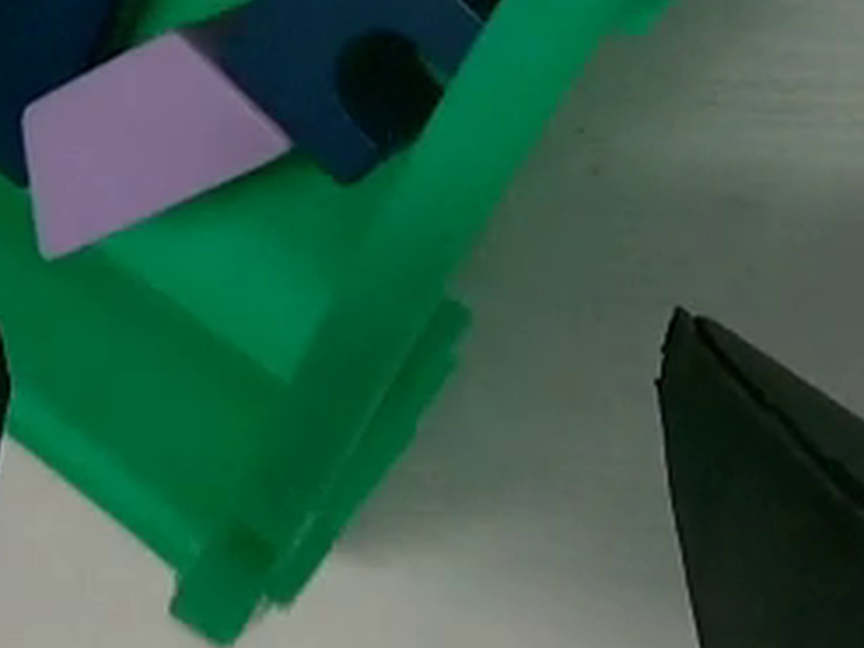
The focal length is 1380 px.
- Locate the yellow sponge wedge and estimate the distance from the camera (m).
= not in frame
